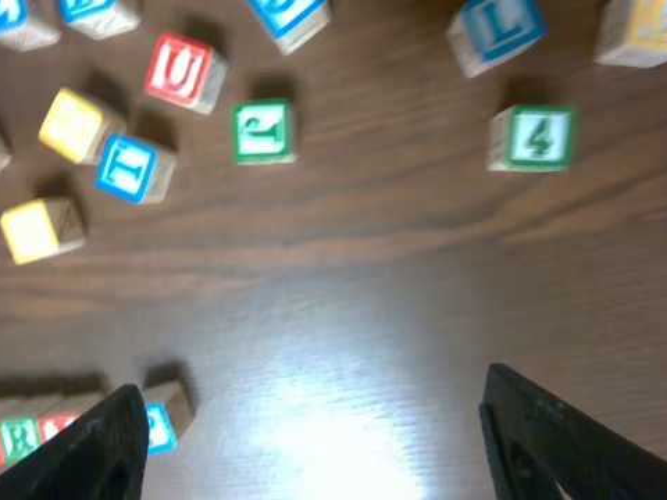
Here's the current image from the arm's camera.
Input: What's the camera's distance to the spot at pixel (438,359)? Measure in mm.
Output: ~278 mm.
Input: So is the spot at pixel (114,263) further from the camera than 100 mm, would you say? (Y/N)
Output: Y.
Input: What distance separates the spot at pixel (595,117) from the camera? Measure in mm.
Output: ~254 mm.
